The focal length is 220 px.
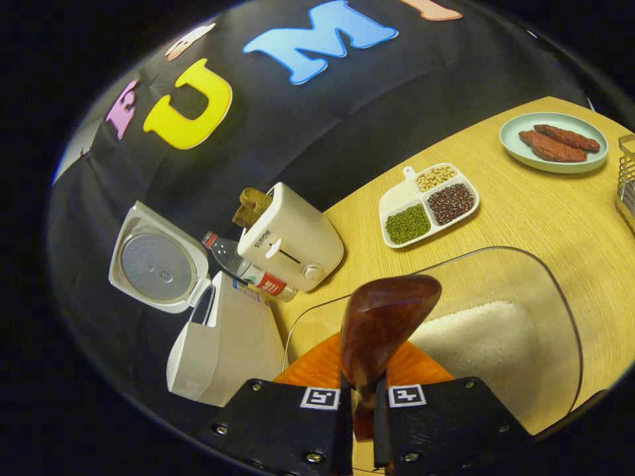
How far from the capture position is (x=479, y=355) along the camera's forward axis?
12.0cm

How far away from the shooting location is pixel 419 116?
0.42 metres

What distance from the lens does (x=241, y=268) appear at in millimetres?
345

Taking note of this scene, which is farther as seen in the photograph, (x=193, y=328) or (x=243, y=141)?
(x=243, y=141)

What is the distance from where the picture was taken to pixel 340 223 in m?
0.48

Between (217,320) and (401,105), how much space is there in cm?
61.9

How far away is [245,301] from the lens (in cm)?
32.1

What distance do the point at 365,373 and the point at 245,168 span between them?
614 millimetres

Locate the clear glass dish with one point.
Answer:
(551, 311)

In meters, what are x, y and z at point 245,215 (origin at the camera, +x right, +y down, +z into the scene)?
(-0.118, -0.040, 0.334)

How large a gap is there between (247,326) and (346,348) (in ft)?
0.78

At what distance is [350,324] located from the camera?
69 mm

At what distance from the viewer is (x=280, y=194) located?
1.076ft

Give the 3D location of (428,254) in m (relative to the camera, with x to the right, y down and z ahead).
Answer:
(0.145, 0.025, 0.251)

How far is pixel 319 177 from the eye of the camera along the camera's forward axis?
0.57 meters

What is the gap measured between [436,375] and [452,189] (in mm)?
291

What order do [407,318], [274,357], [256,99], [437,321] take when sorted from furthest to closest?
[256,99]
[274,357]
[437,321]
[407,318]
